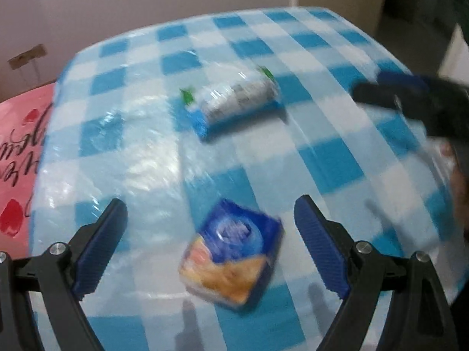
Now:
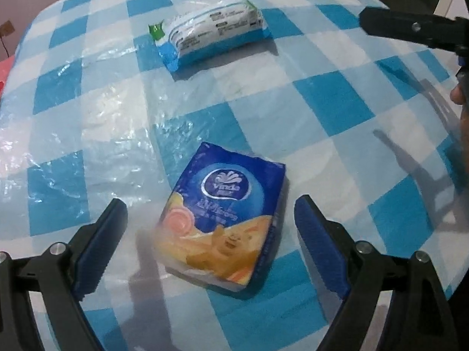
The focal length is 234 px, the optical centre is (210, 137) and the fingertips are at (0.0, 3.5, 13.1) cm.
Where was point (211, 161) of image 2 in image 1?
[227, 214]
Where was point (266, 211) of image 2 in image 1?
[263, 253]
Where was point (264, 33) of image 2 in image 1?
[277, 104]
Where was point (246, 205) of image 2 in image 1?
[249, 248]
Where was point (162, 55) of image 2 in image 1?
[192, 120]
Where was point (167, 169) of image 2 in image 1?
[193, 216]
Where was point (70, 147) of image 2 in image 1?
[113, 190]
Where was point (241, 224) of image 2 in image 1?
[244, 261]
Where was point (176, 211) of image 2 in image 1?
[198, 248]
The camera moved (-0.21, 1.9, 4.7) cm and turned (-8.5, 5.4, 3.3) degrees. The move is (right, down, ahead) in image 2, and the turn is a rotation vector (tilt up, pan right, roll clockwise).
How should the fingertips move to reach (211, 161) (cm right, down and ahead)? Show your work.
Same point in image 1: (227, 214)
Lens distortion: too large to triangulate
Depth by eye ≈ 13.4 cm
Right of the camera = (x − centre x) × depth / focal length = (211 − 210) × 13.4 / 234 = 0.1 cm
Down from the camera = (y − centre y) × depth / focal length = (161 − 137) × 13.4 / 234 = 1.4 cm
From the fingertips = (right, down, depth) − fingertips = (0.1, 1.4, 13.4) − (0.0, 3.5, 13.1) = (0.1, -2.1, 0.3) cm
Between the fingers? no
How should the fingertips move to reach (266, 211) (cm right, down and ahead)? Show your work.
Same point in image 1: (263, 253)
Lens distortion: too large to triangulate
Depth by eye ≈ 11.5 cm
Right of the camera ≈ 2.9 cm
Down from the camera ≈ 3.9 cm
From the fingertips = (right, down, depth) − fingertips = (2.9, 3.9, 11.5) − (0.0, 3.5, 13.1) = (2.9, 0.4, -1.6) cm
Between the fingers? maybe
